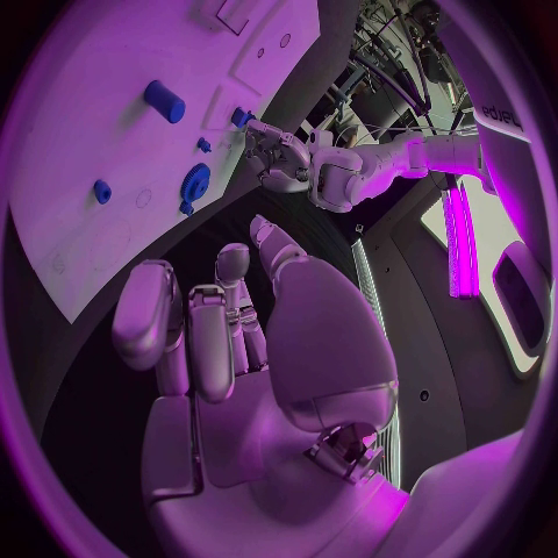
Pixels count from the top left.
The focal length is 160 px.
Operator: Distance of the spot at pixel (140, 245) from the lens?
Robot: Estimated at 19.1 centimeters.
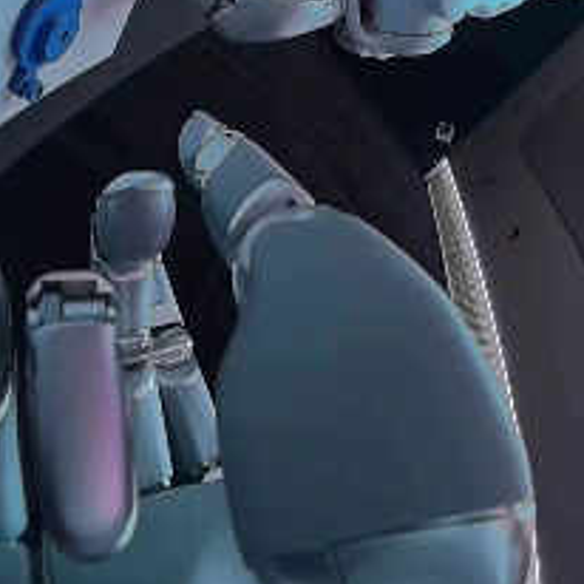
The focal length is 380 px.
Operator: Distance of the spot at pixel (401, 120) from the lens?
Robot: Estimated at 261.0 centimeters.
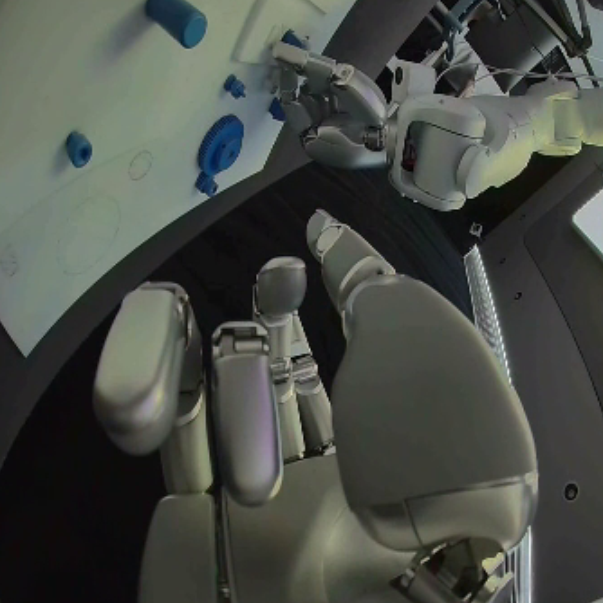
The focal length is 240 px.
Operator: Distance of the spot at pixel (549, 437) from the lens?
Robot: Estimated at 80.2 centimeters.
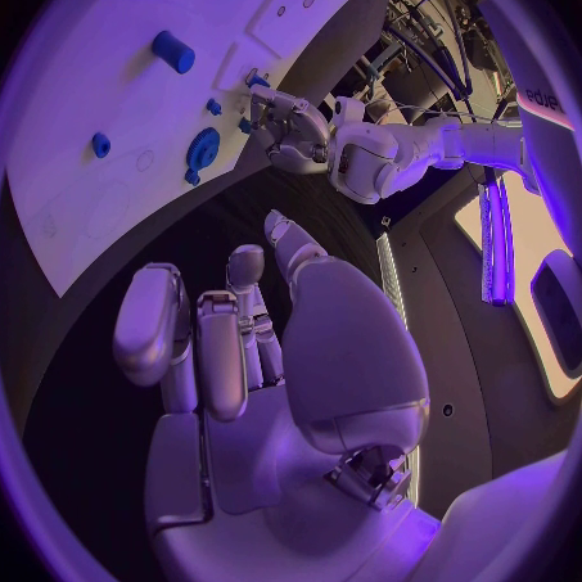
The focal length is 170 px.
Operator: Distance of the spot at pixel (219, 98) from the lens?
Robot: Estimated at 16.3 centimeters.
